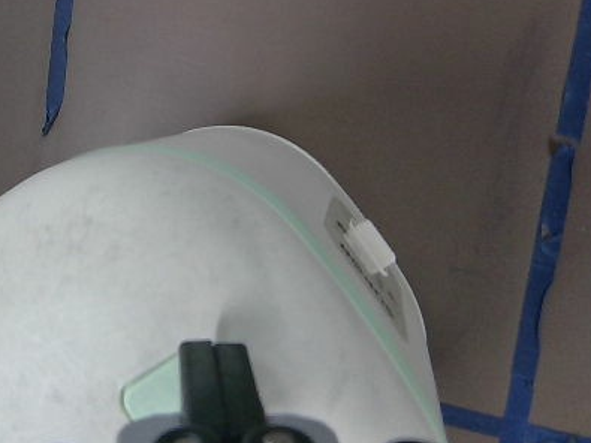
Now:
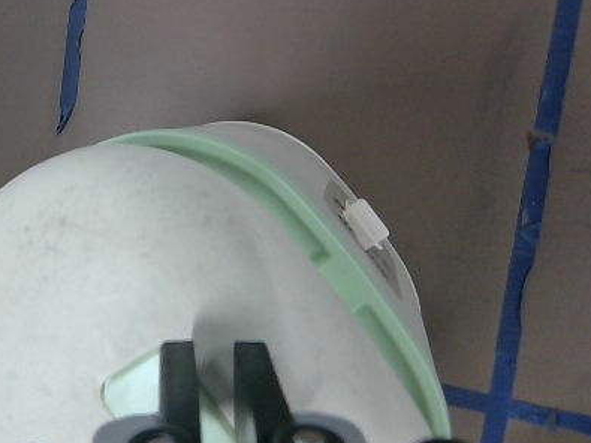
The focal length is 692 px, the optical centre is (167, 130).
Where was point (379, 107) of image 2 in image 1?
[386, 108]
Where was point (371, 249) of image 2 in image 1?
[375, 275]
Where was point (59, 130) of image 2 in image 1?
[44, 132]
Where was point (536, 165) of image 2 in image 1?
[557, 173]
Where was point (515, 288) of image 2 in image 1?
[533, 305]
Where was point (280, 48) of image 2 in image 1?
[280, 45]
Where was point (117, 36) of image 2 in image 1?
[106, 32]
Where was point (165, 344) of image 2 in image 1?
moved
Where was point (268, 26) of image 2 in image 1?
[267, 21]
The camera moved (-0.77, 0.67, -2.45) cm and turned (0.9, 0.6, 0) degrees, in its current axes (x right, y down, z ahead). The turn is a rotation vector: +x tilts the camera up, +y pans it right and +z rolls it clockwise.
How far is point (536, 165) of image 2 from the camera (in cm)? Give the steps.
Match in image 1: (557, 173)
Lens distortion: small
With the camera's turn undone = (557, 173) rotated by (-0.9, -0.6, 0) degrees = (548, 184)
Disparity in y = 184 − 165 = 19 px
Pixels from centre = 184 − 130 = 54 px
Depth = (focal length × move down − pixels from centre × move ahead) ÷ disparity = (692 × 0.67 − 54 × (-2.45)) ÷ 19 = (463.64 − (-132.3)) ÷ 19 = 595.94 ÷ 19 = 31.4 cm
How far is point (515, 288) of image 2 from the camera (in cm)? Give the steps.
Match in image 1: (533, 305)
Lens distortion: small
With the camera's turn undone = (533, 305) rotated by (-0.9, -0.6, 0) degrees = (525, 316)
Disparity in y = 316 − 288 = 28 px
Pixels from centre = 316 − 130 = 186 px
Depth = (focal length × move down − pixels from centre × move ahead) ÷ disparity = (692 × 0.67 − 186 × (-2.45)) ÷ 28 = (463.64 − (-455.7)) ÷ 28 = 919.34 ÷ 28 = 32.8 cm
